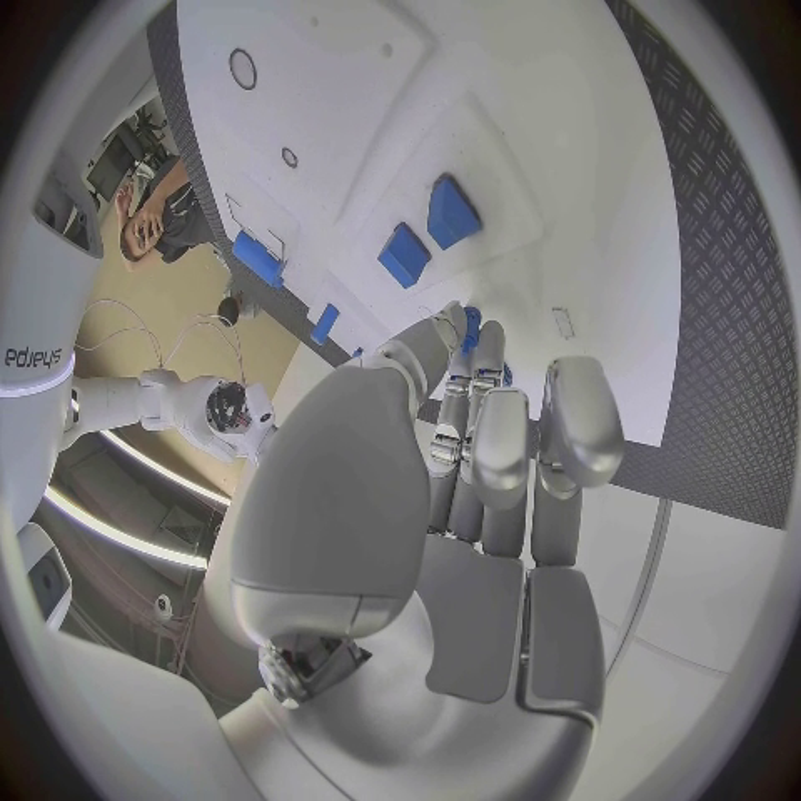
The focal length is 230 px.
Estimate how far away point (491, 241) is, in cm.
8.8
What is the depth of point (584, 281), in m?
0.079
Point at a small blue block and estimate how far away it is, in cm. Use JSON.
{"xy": [404, 254], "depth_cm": 10.5}
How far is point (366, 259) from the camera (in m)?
0.150
